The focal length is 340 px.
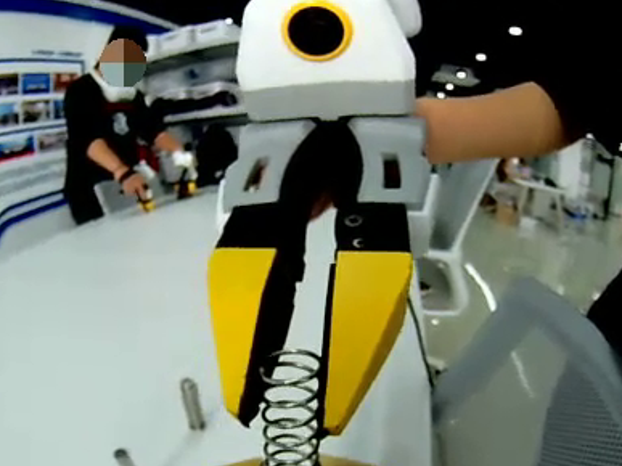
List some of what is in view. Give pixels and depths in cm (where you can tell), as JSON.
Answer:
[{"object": "spring", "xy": [291, 431]}, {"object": "grey mesh chair", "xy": [561, 437]}, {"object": "person", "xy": [121, 134], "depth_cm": 136.1}]

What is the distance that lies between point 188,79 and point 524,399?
387.9cm

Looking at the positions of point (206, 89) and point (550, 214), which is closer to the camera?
point (206, 89)

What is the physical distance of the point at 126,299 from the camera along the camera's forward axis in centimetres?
52.1

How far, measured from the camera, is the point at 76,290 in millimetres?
557

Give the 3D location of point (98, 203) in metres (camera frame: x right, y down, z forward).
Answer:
(-0.934, -0.174, 1.315)

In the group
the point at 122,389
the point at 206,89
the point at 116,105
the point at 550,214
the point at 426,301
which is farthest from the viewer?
the point at 550,214

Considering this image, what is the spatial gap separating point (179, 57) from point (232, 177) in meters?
2.783

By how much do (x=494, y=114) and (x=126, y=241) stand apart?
921mm

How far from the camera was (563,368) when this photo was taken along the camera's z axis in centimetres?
19.7

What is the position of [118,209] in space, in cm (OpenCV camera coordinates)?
(-84.8, -13.7, 135.0)

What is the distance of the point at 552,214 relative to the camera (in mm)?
4331

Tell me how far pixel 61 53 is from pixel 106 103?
1.329 meters

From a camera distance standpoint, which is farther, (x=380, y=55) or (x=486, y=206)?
(x=486, y=206)

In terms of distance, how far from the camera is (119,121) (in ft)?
4.428

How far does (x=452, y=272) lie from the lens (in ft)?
3.472

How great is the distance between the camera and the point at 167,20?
2.900 meters

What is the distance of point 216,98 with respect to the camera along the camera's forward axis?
226.0 cm
